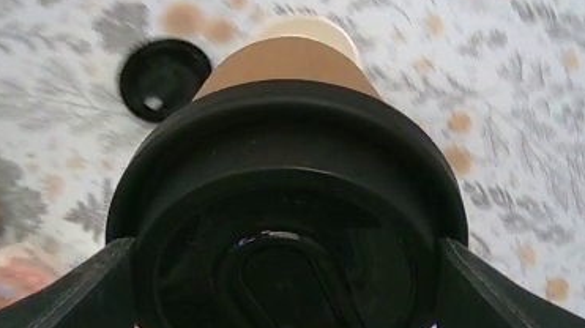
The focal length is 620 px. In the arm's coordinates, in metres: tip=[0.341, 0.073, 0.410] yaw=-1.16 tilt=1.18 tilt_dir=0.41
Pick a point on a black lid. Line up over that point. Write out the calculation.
Black lid: pixel (284, 207)
Going straight down, the gripper lands at: (288, 253)
Offset right in the picture ≈ -0.001 m
Offset up in the picture ≈ 0.006 m
Picture right, in the arm's axes = (cos(yaw), sin(yaw)) = (cos(-1.16), sin(-1.16)) = (0.399, -0.917)
Picture up, in the arm's axes = (-sin(yaw), cos(yaw)) = (0.917, 0.399)
Move = offset right * picture right + offset up * picture up = -0.001 * (0.399, -0.917) + 0.006 * (0.917, 0.399) = (0.005, 0.003) m
Goal = tip + move = (0.341, 0.073) + (0.005, 0.003) = (0.346, 0.076) m
Length of the move = sqrt(0.005^2 + 0.003^2) = 0.006 m
Lined up before the move (within 0.02 m)? 0.006 < 0.02, so yes
